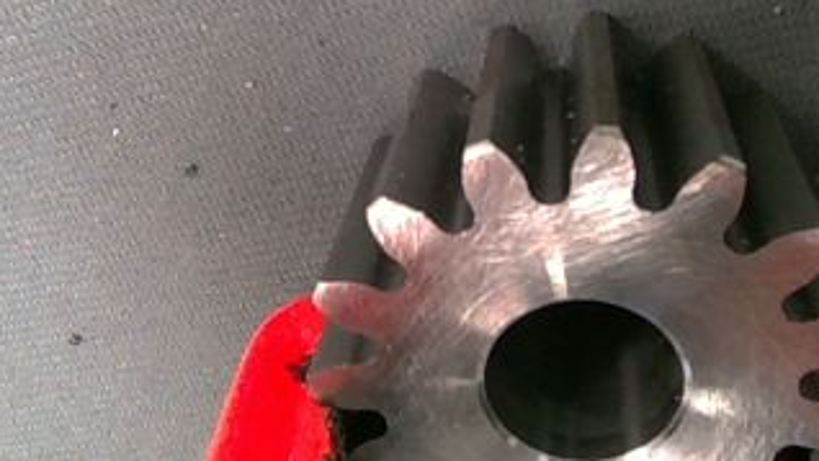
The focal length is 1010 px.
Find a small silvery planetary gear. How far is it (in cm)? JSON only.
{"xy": [580, 346], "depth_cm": 8.4}
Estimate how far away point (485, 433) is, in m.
0.08
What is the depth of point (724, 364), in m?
0.07
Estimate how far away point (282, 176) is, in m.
0.10
